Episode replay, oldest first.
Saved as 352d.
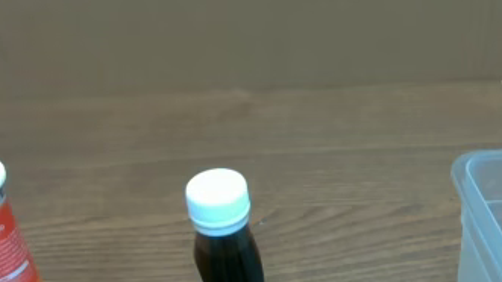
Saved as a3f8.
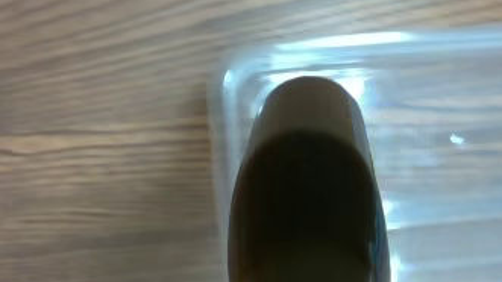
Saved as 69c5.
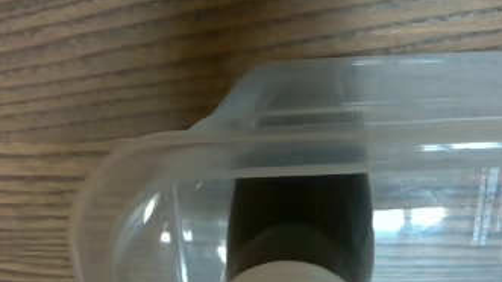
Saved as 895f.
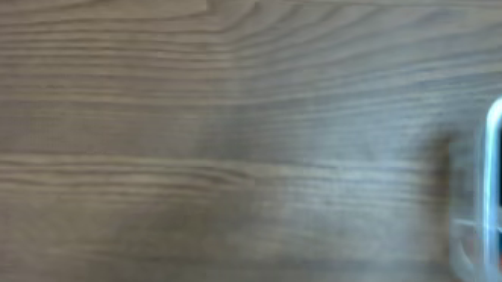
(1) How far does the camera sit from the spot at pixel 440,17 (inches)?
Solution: 14.3 in.
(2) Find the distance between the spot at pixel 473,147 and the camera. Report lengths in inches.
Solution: 13.8 in.
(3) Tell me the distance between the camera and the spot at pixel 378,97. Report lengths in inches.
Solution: 14.3 in.
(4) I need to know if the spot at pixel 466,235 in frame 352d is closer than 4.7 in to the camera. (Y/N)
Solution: N.
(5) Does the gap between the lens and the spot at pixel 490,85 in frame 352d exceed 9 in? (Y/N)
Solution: Y.
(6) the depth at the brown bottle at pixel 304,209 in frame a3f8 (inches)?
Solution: 4.1 in.
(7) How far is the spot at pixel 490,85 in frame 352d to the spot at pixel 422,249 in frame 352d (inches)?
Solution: 12.6 in.
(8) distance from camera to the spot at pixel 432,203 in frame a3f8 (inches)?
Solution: 13.1 in.
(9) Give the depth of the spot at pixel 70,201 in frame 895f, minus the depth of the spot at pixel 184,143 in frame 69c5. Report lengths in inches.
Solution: 7.6 in.
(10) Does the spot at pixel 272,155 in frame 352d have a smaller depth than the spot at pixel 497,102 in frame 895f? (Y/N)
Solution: N.
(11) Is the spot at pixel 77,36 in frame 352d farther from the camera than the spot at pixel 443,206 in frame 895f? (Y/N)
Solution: Y.
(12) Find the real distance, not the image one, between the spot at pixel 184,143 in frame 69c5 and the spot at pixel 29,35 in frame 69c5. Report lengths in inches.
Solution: 2.5 in.
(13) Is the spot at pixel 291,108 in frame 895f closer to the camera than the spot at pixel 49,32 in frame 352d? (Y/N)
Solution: Y.
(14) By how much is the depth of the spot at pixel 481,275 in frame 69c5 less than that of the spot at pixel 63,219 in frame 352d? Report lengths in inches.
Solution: 9.1 in.
